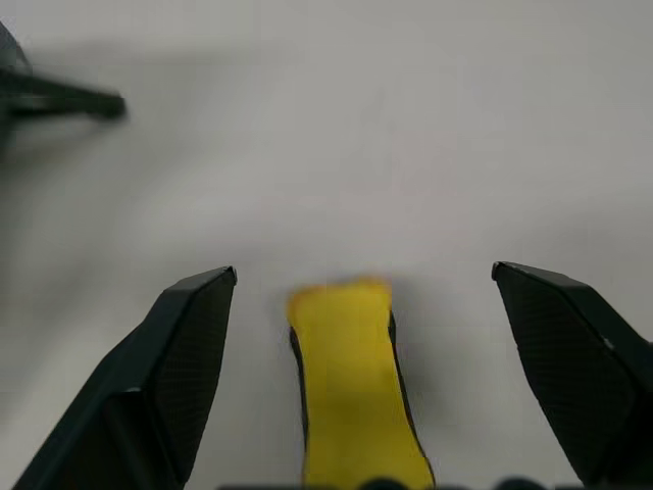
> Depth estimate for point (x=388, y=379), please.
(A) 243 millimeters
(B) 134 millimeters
B
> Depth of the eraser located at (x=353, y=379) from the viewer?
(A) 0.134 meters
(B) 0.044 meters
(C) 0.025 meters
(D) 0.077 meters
A
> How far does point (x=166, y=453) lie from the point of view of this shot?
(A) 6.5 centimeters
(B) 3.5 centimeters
A
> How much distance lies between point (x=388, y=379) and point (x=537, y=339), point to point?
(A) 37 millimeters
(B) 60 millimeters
B
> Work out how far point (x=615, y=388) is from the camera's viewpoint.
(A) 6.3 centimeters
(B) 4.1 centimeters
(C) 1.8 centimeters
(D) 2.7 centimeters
A
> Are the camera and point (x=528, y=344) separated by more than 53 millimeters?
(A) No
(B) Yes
B
